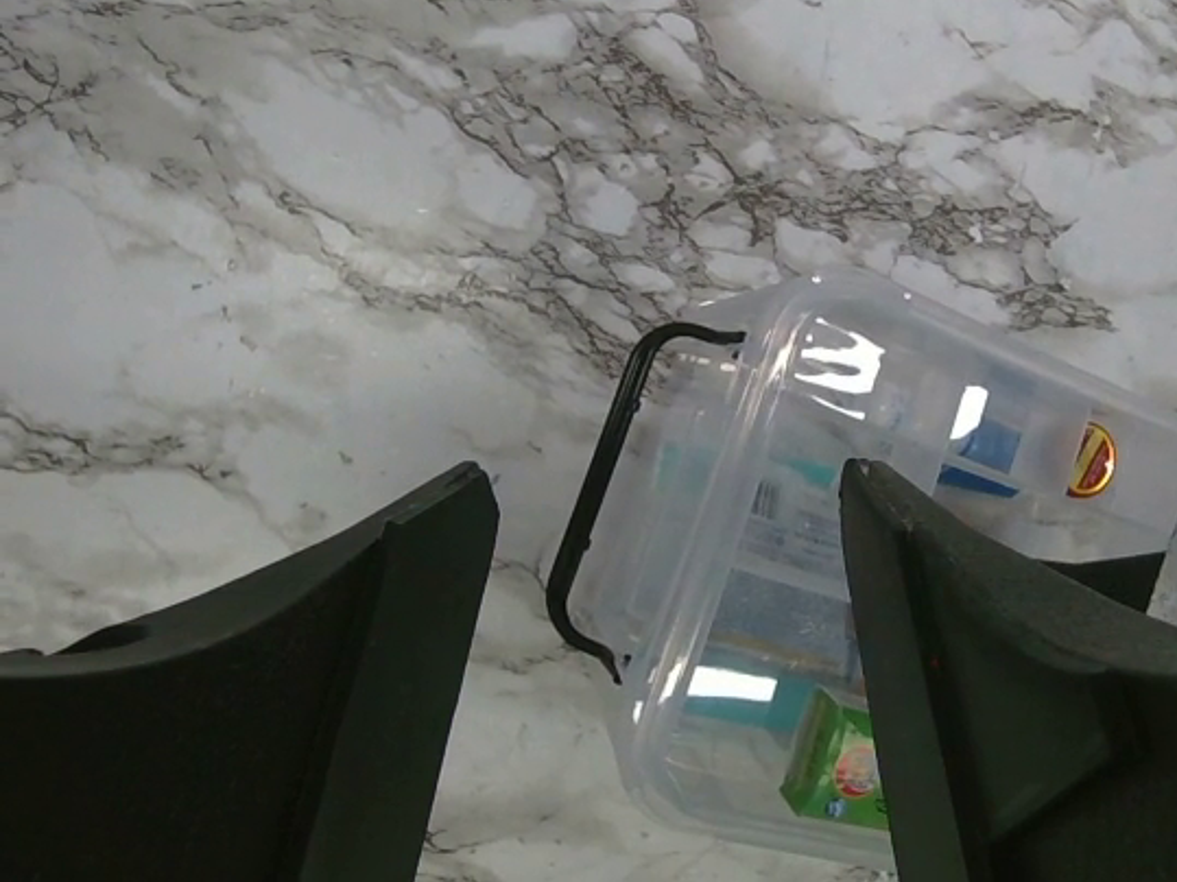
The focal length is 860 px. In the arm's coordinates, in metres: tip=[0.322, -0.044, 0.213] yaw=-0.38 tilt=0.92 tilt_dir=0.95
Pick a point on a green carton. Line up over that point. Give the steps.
Green carton: pixel (833, 776)
Going straight down, the gripper lands at: (534, 422)
Error right in the image ≈ 0.070 m
Error up in the image ≈ -0.096 m
Image right, in the arm's axes = (cos(yaw), sin(yaw)) = (cos(-0.38), sin(-0.38)) = (0.929, -0.371)
Image up, in the arm's axes = (-sin(yaw), cos(yaw)) = (0.371, 0.929)
Move = error right × image right + error up × image up = 0.070 × (0.929, -0.371) + (-0.096) × (0.371, 0.929) = (0.029, -0.115) m
New position = tip + move = (0.322, -0.044) + (0.029, -0.115) = (0.351, -0.159) m
Distance to move = √(0.029² + (-0.115)²) = 0.119 m
Lined up before moving (within 0.02 m)? 0.119 ≥ 0.02, so no
